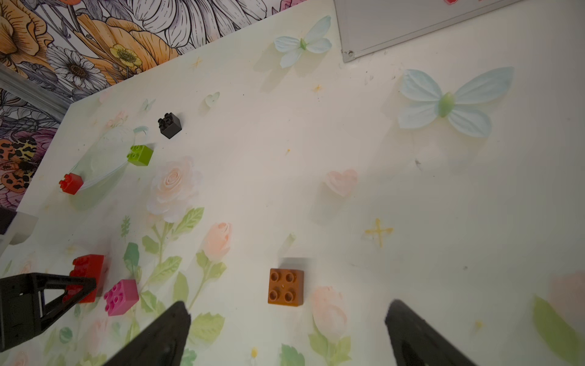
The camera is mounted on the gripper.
Between the orange-brown brick near (287, 280) and the lime-green brick near (141, 153), which has the larger pixel column number, counting from the image's left edge: the orange-brown brick near (287, 280) or the lime-green brick near (141, 153)?
the orange-brown brick
If I'm looking into the lens and want the lime-green brick near (141, 153) moved next to the orange-brown brick near (287, 280), do I move it to my left or right?
left
If the lime-green brick near (141, 153) were moved to exactly where the orange-brown brick near (287, 280) is, would it look bigger in the photo?
yes
